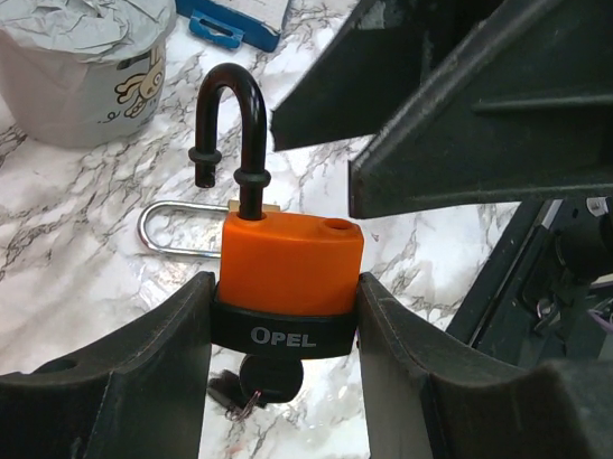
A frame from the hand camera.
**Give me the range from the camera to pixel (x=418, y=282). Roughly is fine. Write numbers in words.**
seventeen inches

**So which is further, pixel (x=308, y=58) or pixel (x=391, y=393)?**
pixel (x=308, y=58)

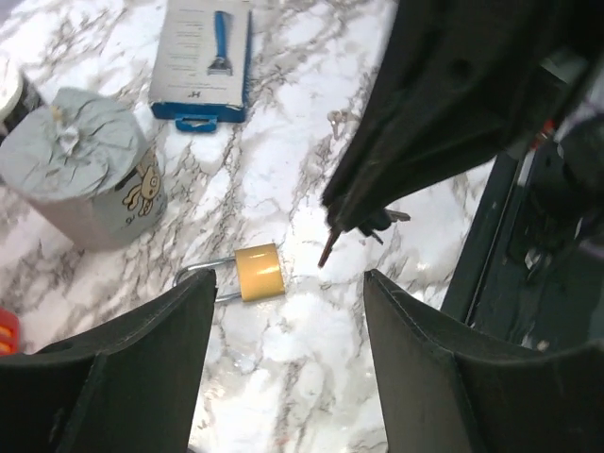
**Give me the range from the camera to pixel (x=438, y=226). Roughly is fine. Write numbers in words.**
seventeen inches

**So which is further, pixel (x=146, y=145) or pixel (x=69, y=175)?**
pixel (x=146, y=145)

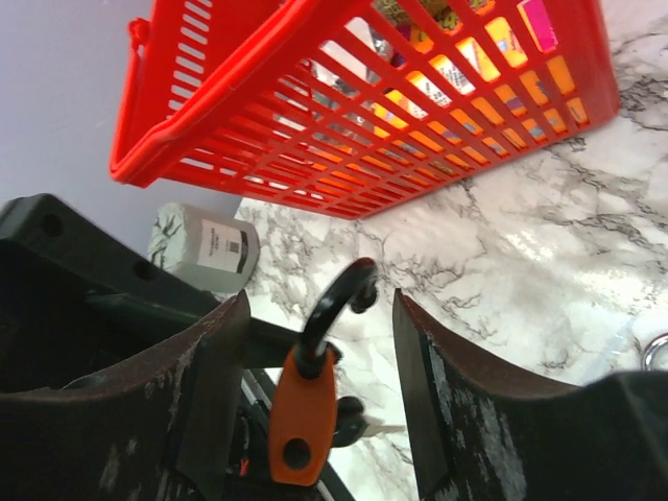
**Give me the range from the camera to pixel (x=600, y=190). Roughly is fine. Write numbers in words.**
eleven inches

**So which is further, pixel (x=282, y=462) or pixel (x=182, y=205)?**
pixel (x=182, y=205)

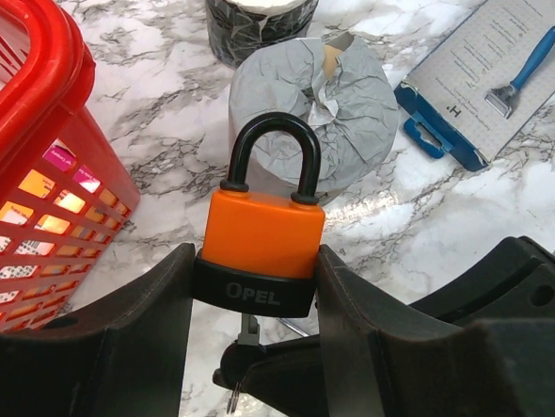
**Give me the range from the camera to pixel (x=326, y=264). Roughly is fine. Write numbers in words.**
five inches

